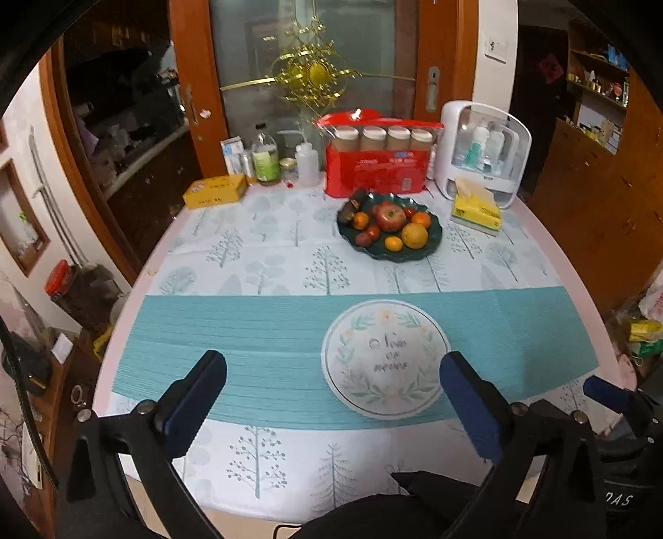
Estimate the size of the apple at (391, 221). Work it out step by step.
Real size ≈ 6.2 cm
Endpoints: (387, 203), (394, 232)
Size in the image = √((394 − 387)² + (232 − 203)²) = 30 px
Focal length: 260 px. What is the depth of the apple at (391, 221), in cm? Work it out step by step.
Depth = focal length × real size / size in the image = 260 × 6.2 / 30 = 53.7 cm
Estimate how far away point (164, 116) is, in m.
1.54
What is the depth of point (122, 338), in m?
0.39
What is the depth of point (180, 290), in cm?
46.5
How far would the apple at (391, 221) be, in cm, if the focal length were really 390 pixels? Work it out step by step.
Depth = focal length × real size / size in the image = 390 × 6.2 / 30 = 80.6 cm
